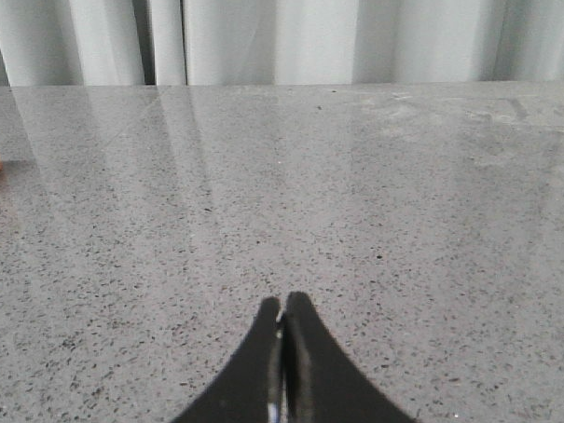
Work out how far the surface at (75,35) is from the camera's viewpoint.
It's 63.2 cm away.

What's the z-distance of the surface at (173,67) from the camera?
It's about 63.1 cm away.

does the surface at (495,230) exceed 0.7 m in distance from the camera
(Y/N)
N.

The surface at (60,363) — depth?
20.6 cm or so.

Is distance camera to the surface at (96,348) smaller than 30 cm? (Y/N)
Y.

